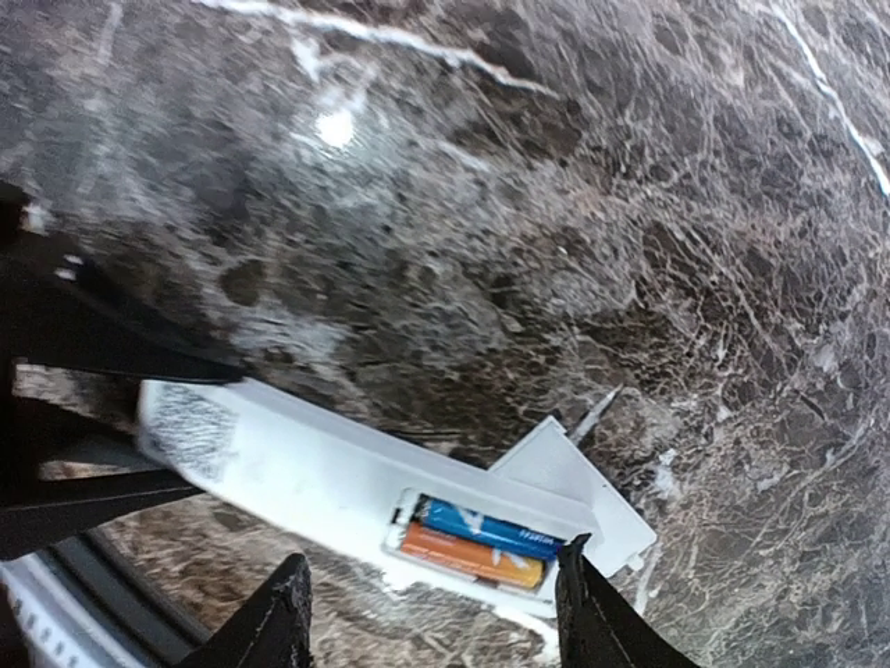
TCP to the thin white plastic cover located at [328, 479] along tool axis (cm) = 3.6
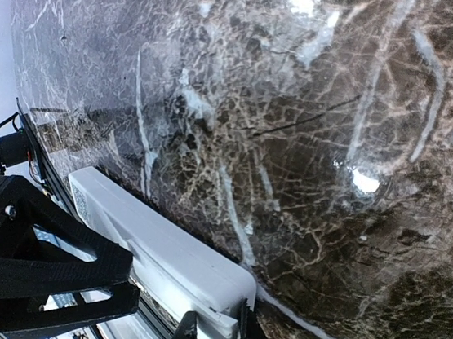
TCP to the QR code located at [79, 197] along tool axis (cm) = 8.6
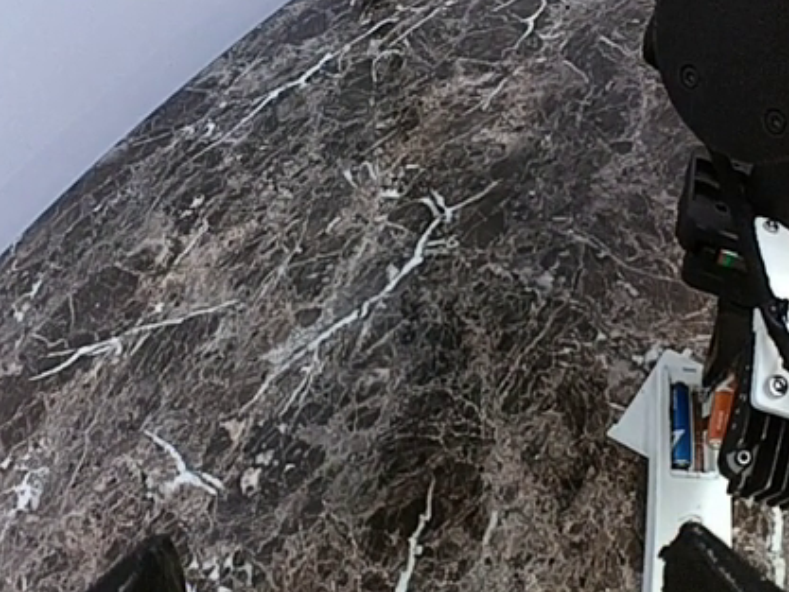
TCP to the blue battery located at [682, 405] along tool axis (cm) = 15.8
